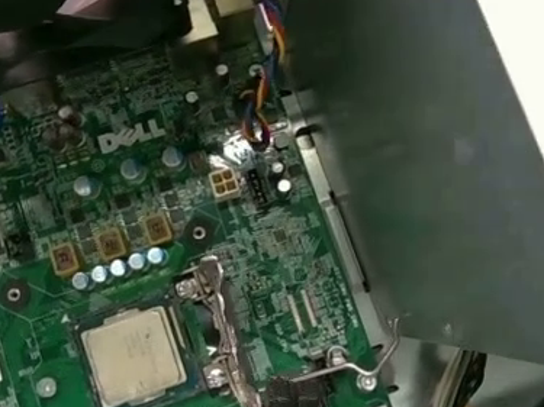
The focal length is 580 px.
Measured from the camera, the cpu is 215 millimetres away.
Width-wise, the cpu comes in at 32 millimetres.
